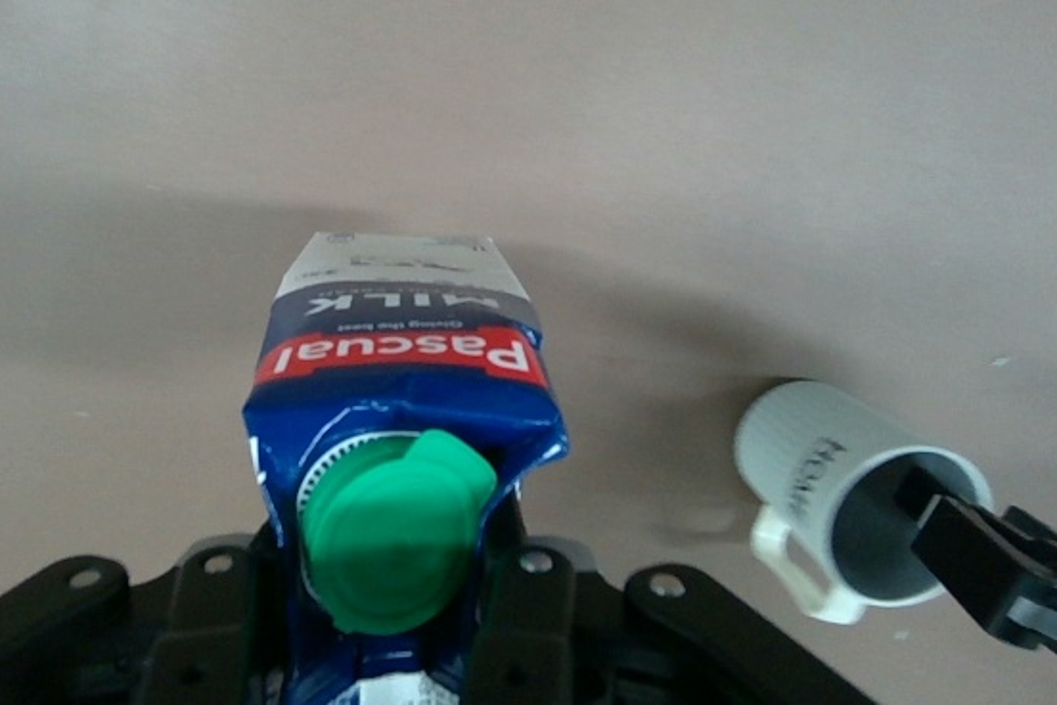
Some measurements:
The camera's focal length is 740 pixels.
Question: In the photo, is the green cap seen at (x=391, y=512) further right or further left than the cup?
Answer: left

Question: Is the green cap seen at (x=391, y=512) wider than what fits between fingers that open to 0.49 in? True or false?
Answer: true

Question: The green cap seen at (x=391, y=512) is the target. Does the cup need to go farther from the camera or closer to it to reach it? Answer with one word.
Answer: closer

